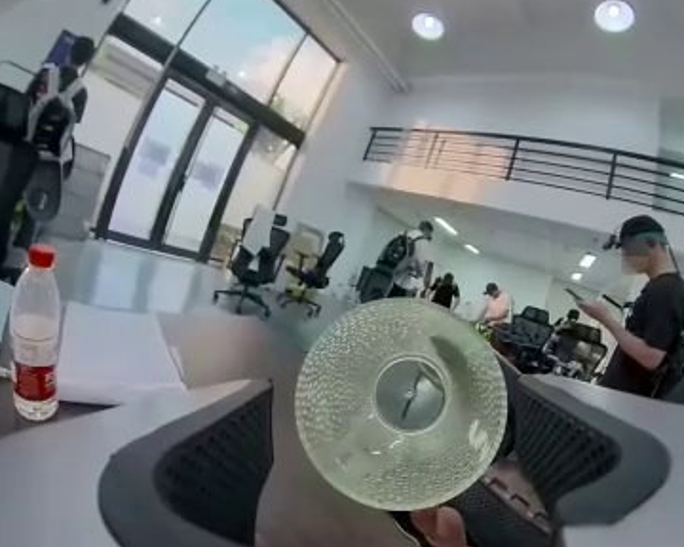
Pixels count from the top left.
which is deeper the surface at (548, 253) or the surface at (133, 226)
Answer:
The surface at (548, 253)
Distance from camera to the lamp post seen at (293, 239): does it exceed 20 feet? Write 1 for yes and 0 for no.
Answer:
Not visible
